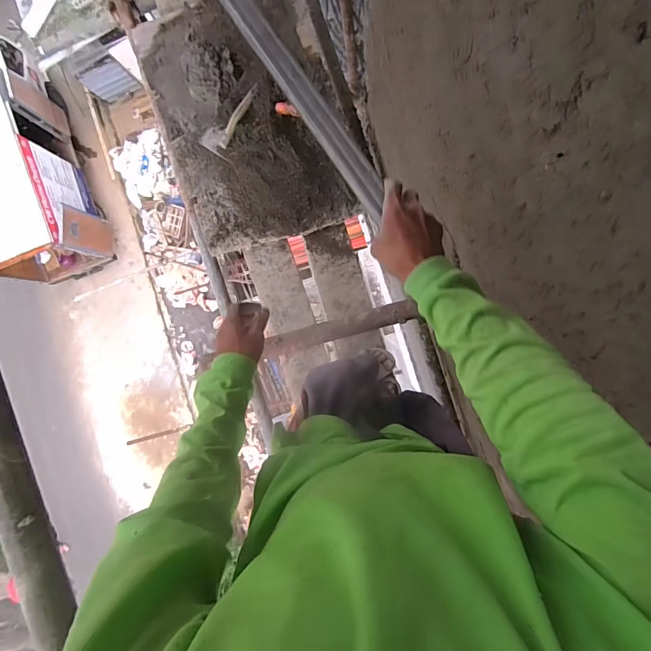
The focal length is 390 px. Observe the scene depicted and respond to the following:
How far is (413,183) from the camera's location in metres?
1.021

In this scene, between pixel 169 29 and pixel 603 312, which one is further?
pixel 169 29

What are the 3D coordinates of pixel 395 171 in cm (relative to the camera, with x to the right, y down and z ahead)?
(21.0, -46.3, 116.9)

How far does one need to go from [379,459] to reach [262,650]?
0.221m

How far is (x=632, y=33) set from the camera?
270 millimetres

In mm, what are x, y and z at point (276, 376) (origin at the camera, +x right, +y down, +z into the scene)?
(-162, 168, 1279)

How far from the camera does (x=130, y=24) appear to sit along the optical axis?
4.398 feet

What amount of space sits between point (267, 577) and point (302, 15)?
5.039 ft

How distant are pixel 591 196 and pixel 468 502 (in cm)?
29.9

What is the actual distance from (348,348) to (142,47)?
1211mm

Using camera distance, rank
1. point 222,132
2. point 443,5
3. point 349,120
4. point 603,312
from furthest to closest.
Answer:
point 349,120, point 222,132, point 443,5, point 603,312

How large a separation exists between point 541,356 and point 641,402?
14.5cm

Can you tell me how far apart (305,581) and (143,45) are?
5.309ft

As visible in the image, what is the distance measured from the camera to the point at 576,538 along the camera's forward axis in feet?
0.857

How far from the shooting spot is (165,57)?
128.2cm

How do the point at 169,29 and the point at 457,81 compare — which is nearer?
the point at 457,81

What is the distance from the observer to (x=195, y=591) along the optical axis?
11.95 inches

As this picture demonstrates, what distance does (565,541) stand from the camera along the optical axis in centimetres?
26.8

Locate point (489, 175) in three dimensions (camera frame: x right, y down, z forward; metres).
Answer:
(0.238, -0.218, 0.565)

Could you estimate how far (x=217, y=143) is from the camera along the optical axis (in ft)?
4.085

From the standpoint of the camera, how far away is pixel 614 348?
402 millimetres

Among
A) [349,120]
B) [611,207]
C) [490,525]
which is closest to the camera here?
[490,525]

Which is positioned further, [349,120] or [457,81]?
[349,120]
